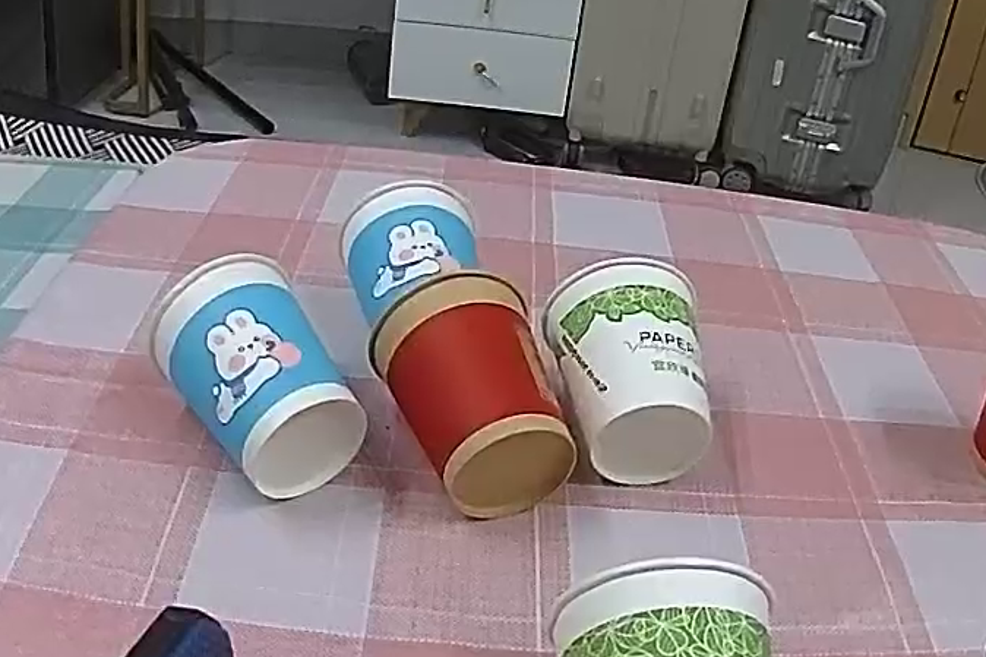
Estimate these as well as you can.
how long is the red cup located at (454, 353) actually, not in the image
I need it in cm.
10.1 centimetres
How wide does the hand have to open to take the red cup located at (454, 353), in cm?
5.9 centimetres
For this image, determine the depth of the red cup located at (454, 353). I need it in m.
0.357 metres
